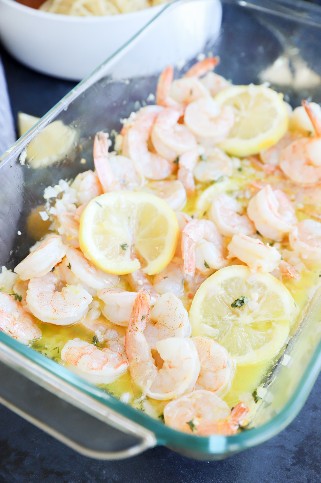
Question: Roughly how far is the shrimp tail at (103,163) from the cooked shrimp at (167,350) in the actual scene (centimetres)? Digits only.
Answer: 14.3

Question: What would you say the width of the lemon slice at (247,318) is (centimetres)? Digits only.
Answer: 6.0

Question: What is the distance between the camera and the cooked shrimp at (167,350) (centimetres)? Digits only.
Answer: 32.6

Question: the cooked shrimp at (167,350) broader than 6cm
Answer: no

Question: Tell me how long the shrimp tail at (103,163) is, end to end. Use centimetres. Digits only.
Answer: 4.0

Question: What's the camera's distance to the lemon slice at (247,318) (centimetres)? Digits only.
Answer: 36.2

